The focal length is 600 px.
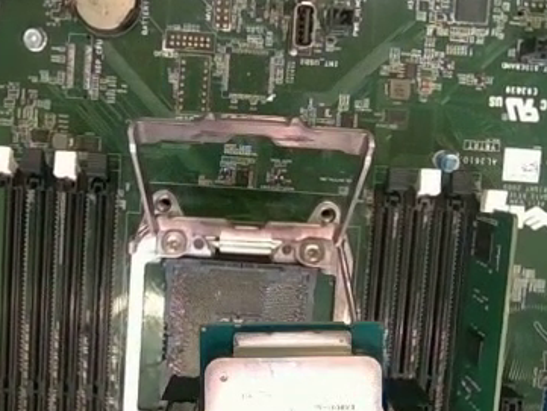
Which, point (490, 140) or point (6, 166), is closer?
point (6, 166)

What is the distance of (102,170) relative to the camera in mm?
190

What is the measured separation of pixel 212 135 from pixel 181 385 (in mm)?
90

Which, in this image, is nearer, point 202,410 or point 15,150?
point 202,410

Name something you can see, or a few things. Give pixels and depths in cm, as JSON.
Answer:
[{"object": "load plate", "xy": [246, 172], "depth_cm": 20.6}, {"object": "green motherboard", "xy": [231, 73], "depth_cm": 20.2}, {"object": "socket", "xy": [246, 308], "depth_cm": 20.8}]

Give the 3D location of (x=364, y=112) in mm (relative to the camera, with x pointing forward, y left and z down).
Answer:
(206, -31, -32)

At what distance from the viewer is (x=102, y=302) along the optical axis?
208mm

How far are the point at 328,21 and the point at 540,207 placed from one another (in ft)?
0.324

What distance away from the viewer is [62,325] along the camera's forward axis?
208mm

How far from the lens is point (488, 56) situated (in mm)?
205

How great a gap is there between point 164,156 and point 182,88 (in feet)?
0.079

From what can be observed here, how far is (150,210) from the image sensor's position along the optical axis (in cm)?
20.5

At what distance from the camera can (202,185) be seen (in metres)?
0.206

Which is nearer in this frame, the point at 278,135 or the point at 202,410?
the point at 202,410

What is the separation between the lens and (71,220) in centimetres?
20.2

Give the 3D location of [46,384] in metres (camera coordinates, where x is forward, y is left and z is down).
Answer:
(0.210, 0.080, 0.062)

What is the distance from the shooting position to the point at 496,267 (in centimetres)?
18.7
